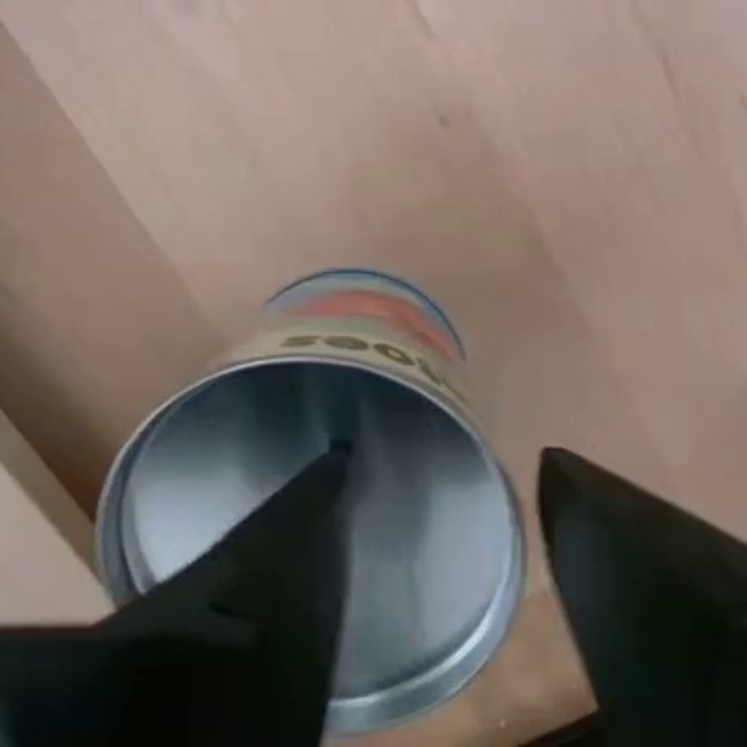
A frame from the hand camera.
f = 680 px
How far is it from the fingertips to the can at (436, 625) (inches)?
1.0

